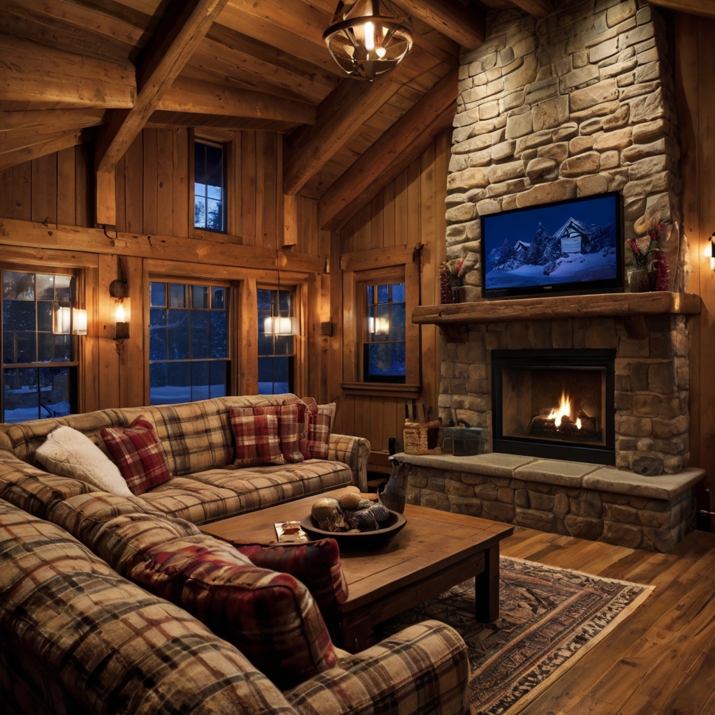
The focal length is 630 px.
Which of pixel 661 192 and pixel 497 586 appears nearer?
pixel 497 586

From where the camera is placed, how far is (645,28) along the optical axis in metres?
4.25

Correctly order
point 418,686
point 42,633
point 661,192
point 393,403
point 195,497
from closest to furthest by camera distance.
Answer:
point 42,633, point 418,686, point 195,497, point 661,192, point 393,403

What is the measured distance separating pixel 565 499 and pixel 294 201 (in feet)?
12.6

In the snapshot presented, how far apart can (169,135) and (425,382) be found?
3192 millimetres

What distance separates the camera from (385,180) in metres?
6.34

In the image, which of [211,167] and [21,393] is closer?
[21,393]

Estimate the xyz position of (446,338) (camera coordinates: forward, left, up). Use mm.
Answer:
(5375, -755, 157)

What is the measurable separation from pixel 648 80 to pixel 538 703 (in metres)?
3.89

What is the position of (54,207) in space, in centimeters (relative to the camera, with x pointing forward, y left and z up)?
(475, 227, 113)

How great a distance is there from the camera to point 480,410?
5.18 meters

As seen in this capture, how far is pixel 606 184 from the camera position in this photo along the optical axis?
4.45 m

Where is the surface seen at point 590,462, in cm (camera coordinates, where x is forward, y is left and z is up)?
(461, -169, -76)

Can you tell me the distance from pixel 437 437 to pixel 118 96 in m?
3.55

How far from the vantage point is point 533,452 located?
4.91 meters

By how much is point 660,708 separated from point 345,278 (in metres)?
5.10

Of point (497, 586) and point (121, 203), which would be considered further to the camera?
point (121, 203)

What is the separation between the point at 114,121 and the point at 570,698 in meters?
4.52

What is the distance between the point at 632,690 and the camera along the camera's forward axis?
237cm

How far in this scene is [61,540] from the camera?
143 cm

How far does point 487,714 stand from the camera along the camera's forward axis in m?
2.21

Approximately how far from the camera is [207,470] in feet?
13.8

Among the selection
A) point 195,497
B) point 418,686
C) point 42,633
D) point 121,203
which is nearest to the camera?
point 42,633
